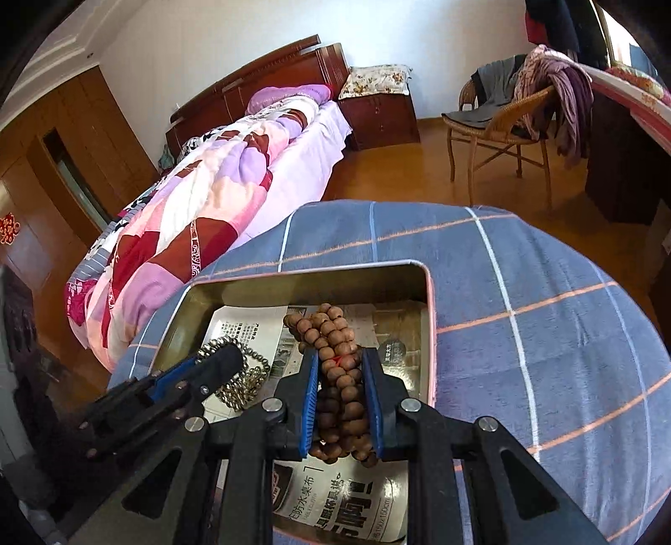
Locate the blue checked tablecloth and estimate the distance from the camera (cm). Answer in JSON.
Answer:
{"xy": [524, 294], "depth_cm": 14.0}

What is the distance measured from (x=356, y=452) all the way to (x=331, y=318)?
69 millimetres

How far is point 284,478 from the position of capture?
0.402 ft

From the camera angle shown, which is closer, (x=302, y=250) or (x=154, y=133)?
(x=302, y=250)

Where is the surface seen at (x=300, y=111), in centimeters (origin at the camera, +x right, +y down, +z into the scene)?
(-20.5, -97.4, 116.5)

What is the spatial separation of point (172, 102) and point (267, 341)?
3148mm

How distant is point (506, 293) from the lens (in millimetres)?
147

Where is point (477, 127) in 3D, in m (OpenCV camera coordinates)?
(0.524, -0.606, 0.724)

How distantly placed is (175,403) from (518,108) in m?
0.997

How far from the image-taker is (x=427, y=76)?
142.5cm

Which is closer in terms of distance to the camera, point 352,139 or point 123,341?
point 123,341

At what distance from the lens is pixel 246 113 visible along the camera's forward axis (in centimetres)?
156.4

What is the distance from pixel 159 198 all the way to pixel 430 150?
5.376 feet

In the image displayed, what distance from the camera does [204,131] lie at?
6.216 feet

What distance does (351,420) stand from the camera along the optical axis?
100 millimetres

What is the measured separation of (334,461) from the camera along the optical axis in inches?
4.12

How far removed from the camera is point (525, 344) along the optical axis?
12.3 centimetres

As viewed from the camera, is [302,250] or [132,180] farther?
[132,180]
